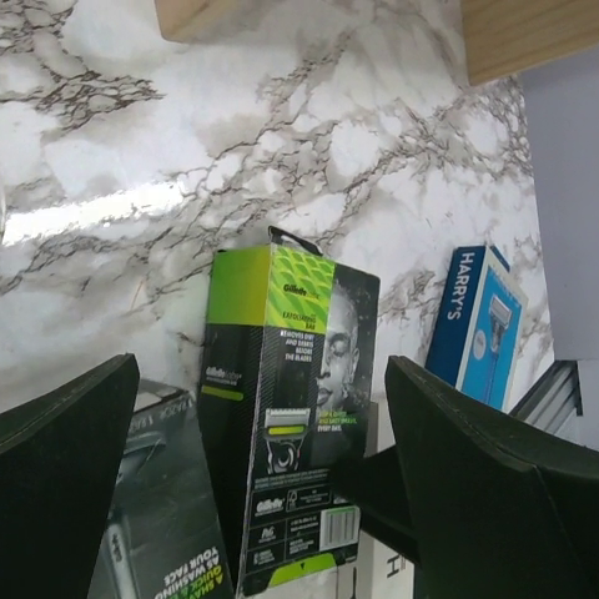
[request] If this photo were printed on thin paper and viewed from the printed side, on which side would the blue razor pack at <482, 311> be: right or left?
[reply] right
[request] Stitching this image onto the right end of a panorama, would the blue razor pack at <482, 311> sit nearer the stitch line than the far edge?
[reply] no
